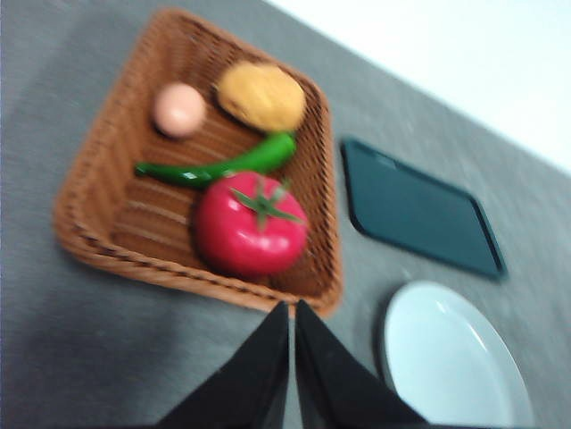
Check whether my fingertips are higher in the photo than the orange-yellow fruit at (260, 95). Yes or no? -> no
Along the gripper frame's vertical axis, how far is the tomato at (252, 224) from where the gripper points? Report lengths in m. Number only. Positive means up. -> -0.031
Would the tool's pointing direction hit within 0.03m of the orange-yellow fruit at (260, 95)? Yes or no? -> no
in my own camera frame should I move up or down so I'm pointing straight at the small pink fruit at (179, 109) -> up
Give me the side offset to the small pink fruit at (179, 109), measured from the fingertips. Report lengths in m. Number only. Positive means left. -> 0.096
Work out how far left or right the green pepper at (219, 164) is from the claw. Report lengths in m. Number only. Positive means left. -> 0.064
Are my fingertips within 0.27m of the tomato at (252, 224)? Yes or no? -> yes
